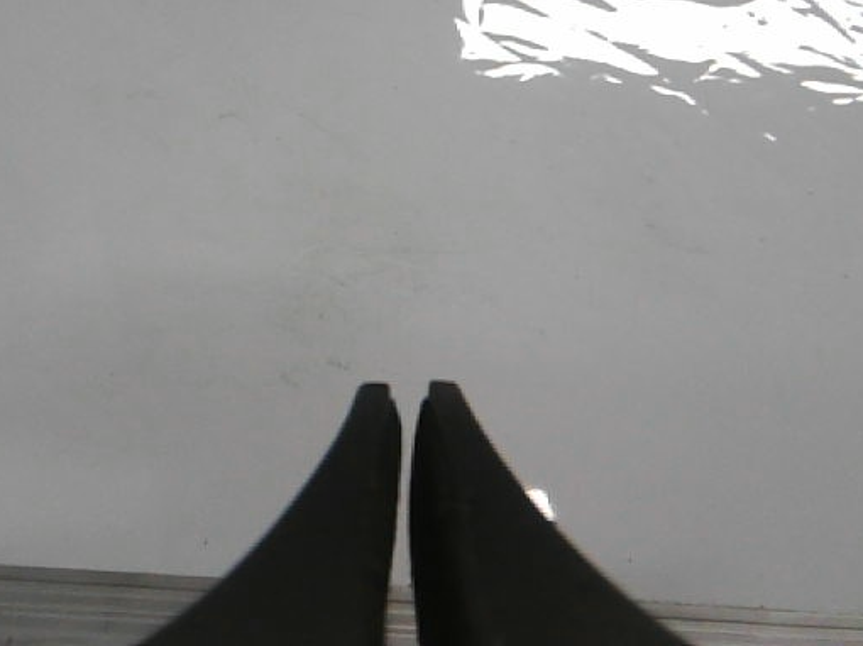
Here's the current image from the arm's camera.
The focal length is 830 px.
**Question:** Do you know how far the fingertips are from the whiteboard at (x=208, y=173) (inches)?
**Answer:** 4.4 inches

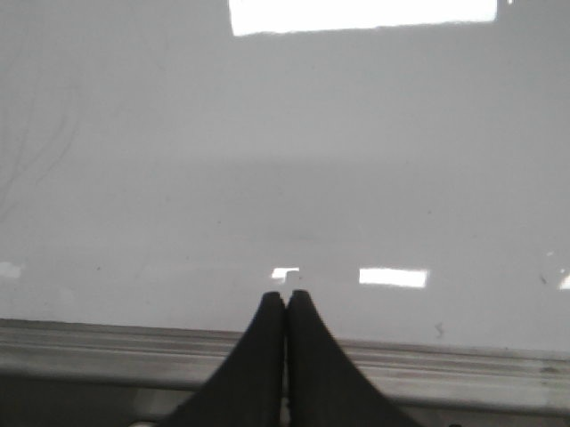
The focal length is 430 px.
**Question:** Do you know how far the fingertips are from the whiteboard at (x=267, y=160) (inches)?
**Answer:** 2.8 inches

